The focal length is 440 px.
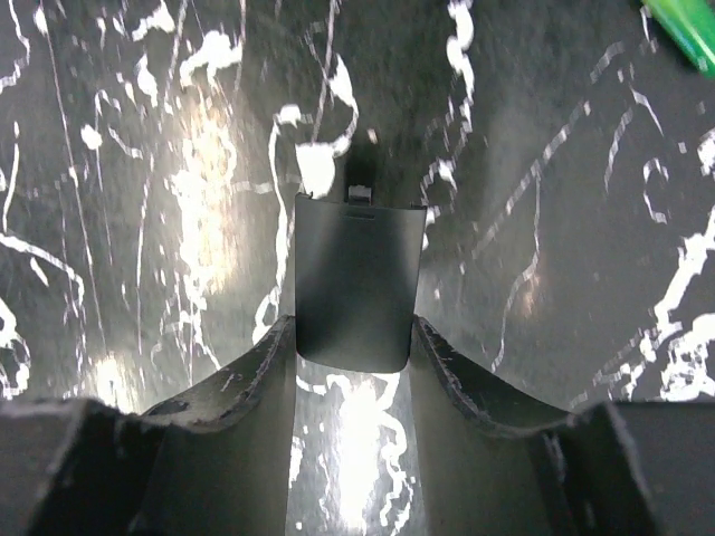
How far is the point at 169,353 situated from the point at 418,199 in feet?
0.420

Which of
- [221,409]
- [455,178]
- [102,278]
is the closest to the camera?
[221,409]

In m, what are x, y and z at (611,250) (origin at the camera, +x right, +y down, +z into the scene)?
(0.094, -0.008, 0.164)

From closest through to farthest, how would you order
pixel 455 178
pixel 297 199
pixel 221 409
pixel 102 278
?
pixel 221 409
pixel 297 199
pixel 455 178
pixel 102 278

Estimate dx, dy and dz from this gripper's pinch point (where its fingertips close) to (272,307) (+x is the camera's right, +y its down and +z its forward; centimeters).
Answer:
(-3.5, -0.5, 3.2)

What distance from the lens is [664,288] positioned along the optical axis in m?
0.170

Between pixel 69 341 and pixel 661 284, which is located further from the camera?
pixel 69 341

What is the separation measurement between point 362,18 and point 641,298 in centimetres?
14.8

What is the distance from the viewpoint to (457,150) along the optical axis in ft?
0.493

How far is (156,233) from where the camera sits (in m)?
0.169

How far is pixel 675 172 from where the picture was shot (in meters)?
0.151

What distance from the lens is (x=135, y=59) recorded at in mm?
142

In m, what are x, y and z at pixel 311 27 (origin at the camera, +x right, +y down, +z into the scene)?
(-0.016, -0.077, 0.136)

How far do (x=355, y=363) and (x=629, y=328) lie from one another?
4.68 inches

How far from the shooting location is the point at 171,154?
0.508 feet

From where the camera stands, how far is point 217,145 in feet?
0.501

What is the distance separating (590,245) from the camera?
163 millimetres

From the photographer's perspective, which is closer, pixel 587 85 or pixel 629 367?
pixel 587 85

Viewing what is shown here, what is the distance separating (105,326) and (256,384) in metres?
0.134

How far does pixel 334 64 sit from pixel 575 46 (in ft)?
0.249

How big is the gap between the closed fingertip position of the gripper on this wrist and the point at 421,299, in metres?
0.039

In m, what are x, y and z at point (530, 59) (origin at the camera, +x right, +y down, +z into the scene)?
(0.053, -0.067, 0.137)

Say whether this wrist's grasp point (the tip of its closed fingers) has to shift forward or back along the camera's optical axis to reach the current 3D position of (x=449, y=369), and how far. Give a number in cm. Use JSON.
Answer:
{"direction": "back", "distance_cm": 5.1}

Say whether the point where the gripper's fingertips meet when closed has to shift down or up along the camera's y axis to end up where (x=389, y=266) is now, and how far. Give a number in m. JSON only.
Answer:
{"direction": "up", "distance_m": 0.021}

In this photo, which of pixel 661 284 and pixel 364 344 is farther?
pixel 661 284

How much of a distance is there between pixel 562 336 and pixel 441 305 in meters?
0.053

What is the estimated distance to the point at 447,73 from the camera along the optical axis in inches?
5.51
